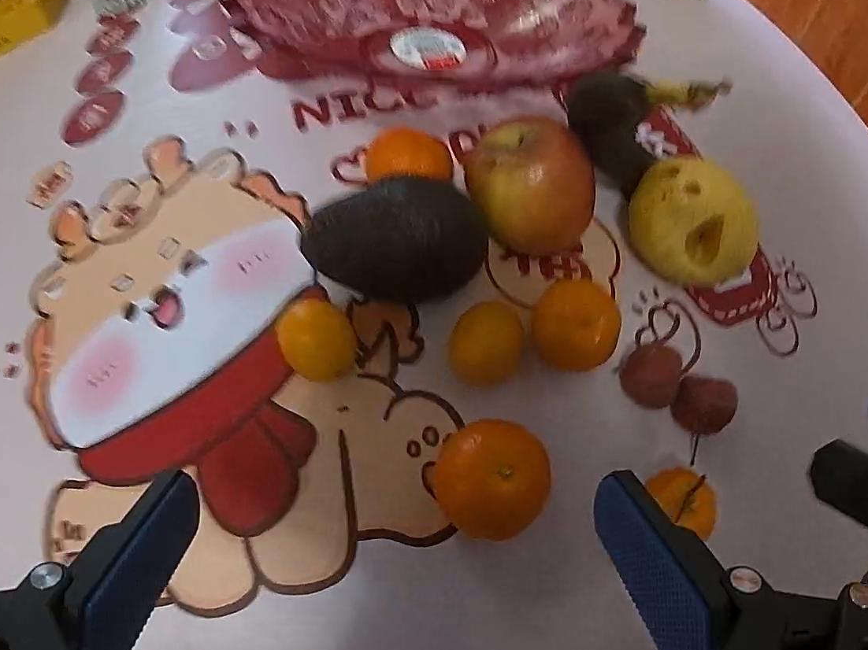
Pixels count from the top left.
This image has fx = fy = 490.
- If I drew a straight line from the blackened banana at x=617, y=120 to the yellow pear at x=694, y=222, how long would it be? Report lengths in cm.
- 6.2 cm
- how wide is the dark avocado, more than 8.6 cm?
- no
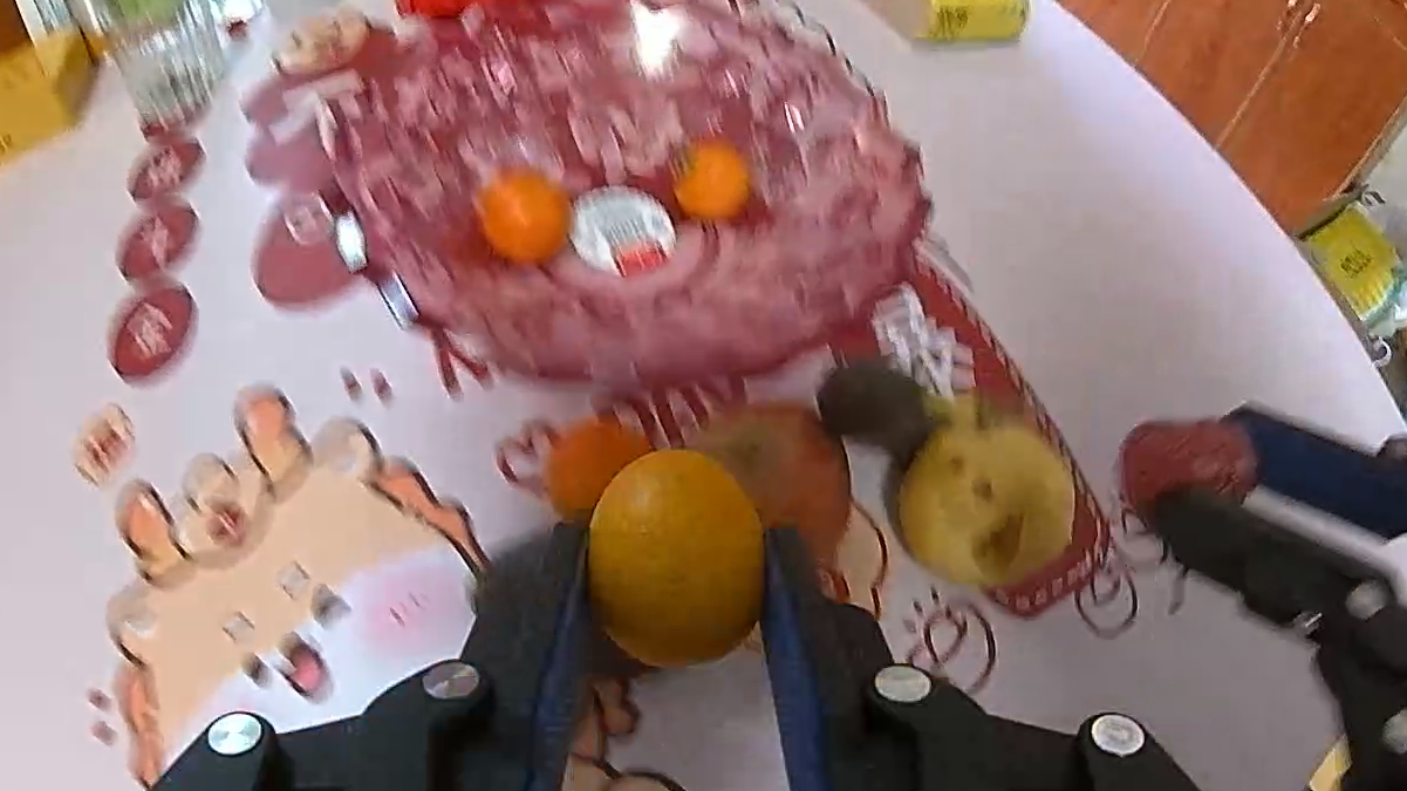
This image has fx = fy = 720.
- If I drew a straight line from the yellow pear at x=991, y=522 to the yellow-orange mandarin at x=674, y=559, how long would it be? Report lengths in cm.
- 18.1 cm
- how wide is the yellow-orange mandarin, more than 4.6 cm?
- no
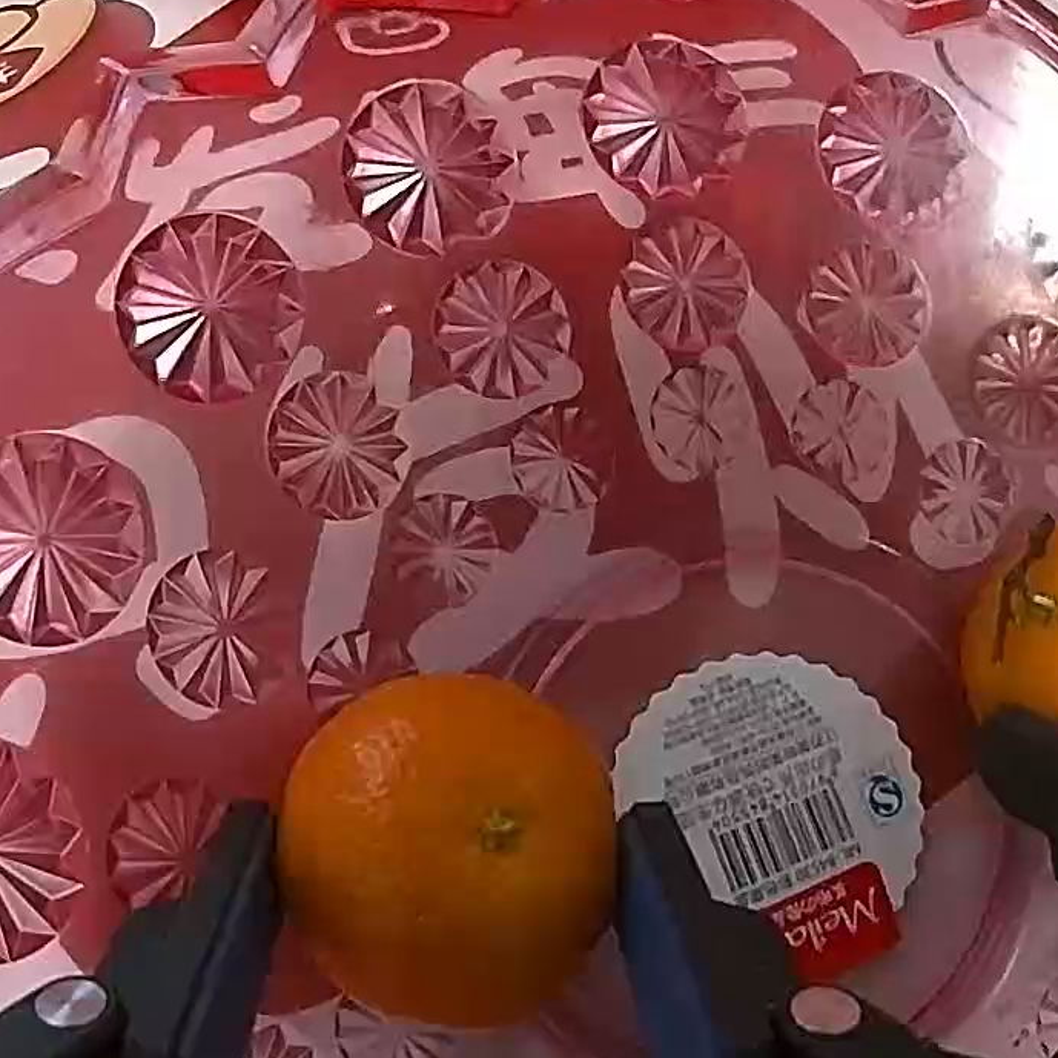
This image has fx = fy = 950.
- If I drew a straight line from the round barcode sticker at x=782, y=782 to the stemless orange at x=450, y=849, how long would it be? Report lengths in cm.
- 6.5 cm
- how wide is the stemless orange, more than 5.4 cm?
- no
